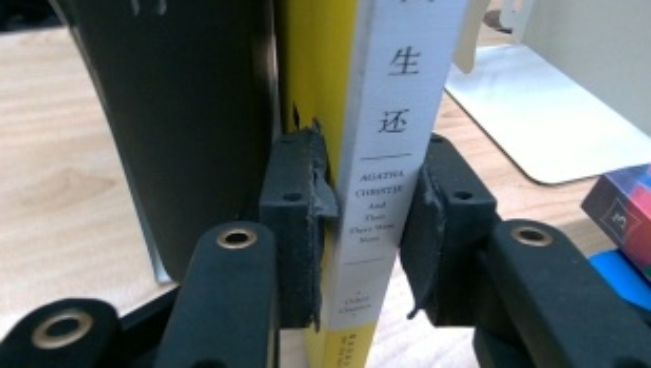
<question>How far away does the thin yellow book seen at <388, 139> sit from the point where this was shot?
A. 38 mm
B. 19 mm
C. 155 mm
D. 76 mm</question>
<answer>D</answer>
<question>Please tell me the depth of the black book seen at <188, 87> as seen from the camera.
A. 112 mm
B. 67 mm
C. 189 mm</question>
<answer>A</answer>
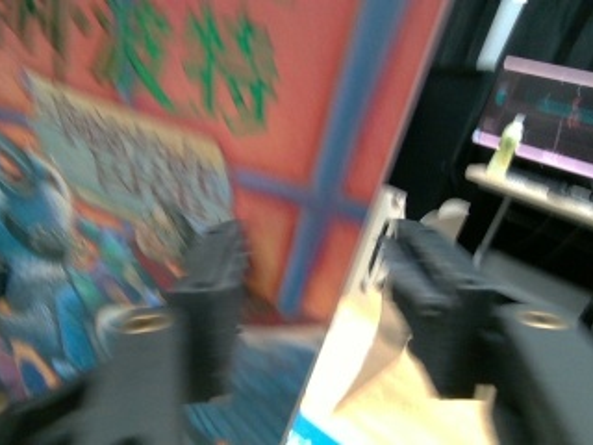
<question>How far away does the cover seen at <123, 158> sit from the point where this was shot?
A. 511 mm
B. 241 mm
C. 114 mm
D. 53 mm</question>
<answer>C</answer>
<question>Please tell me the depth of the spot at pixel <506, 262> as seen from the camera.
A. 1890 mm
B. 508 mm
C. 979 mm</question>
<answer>A</answer>
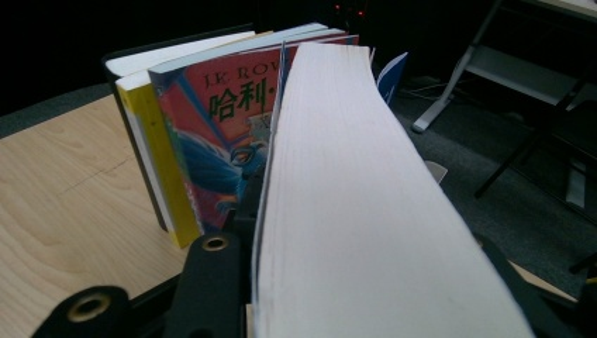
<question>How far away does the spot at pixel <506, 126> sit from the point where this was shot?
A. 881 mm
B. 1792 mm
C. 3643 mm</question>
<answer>B</answer>
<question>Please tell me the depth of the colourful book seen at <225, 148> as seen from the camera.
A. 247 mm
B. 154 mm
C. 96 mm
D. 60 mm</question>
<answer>A</answer>
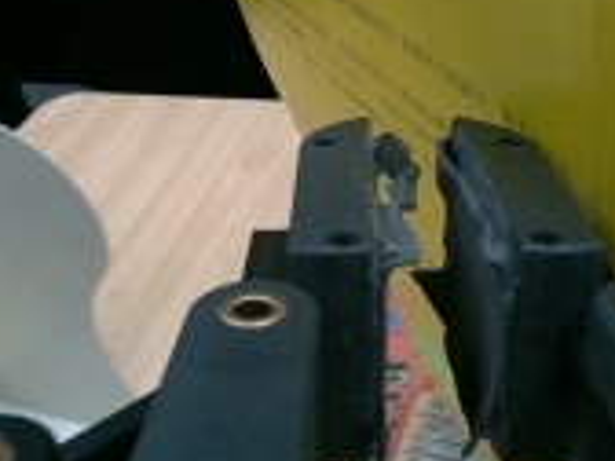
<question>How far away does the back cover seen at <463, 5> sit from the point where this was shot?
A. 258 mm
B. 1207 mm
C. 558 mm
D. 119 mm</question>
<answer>D</answer>
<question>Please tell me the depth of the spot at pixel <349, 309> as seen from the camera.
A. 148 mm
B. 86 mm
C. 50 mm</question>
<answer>B</answer>
